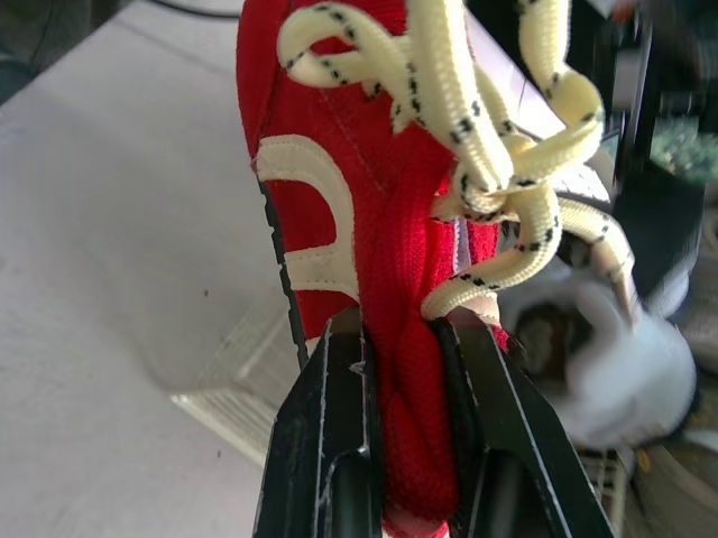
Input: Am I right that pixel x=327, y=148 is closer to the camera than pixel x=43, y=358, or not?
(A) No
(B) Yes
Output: B
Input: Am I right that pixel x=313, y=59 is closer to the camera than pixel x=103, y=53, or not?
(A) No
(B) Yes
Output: B
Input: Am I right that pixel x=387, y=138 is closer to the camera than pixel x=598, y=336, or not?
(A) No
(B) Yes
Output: B
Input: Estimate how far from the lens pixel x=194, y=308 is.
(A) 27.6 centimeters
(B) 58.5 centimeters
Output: A
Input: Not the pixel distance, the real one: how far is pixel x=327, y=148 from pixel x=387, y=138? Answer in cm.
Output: 1.7 centimeters
